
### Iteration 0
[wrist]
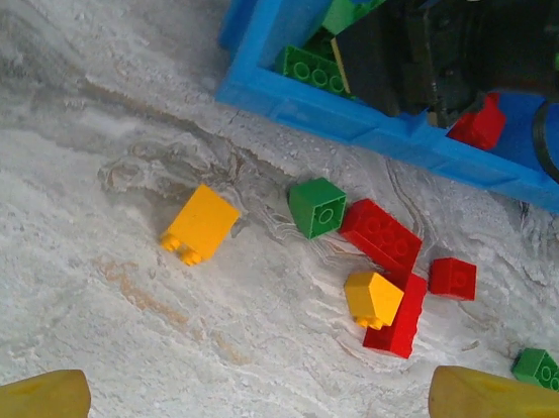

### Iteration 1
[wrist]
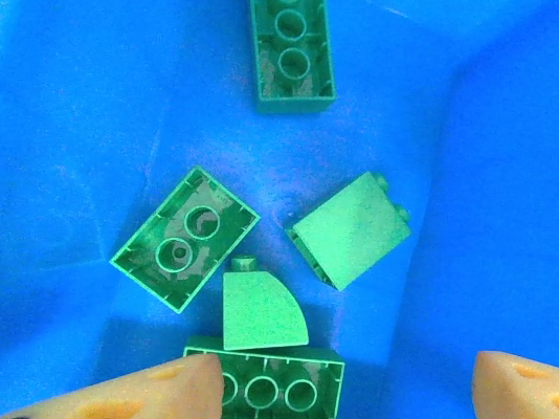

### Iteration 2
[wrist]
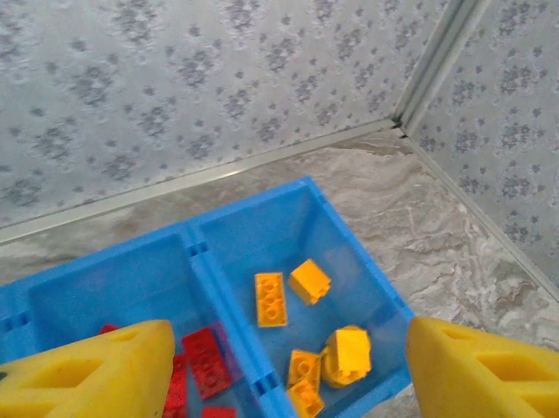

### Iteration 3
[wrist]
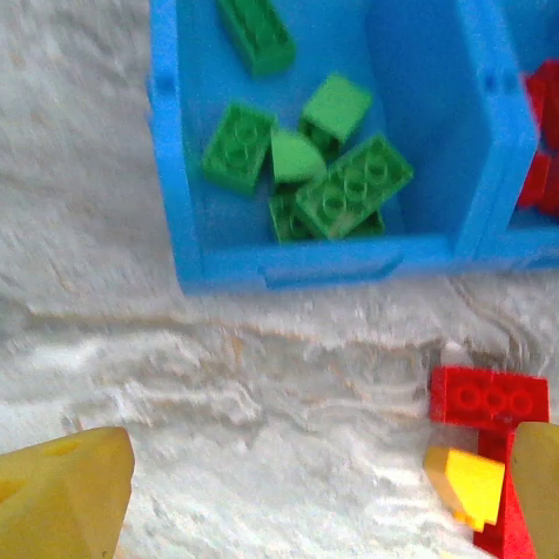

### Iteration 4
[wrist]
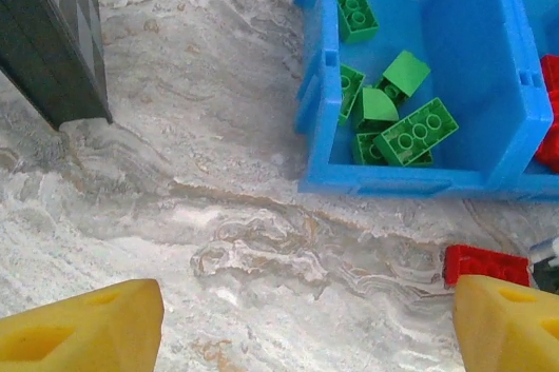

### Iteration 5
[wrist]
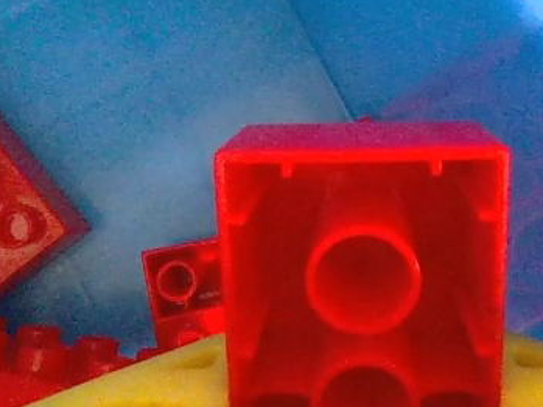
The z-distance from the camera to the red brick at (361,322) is 6.5 cm.
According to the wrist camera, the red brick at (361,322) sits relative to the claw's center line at 2.6 cm up.
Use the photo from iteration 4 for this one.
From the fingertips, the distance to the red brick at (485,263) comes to 28.8 cm.
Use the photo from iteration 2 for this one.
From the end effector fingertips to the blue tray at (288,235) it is 37.4 cm.
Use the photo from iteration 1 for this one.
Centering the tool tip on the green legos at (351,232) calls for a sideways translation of 0.2 cm to the right.
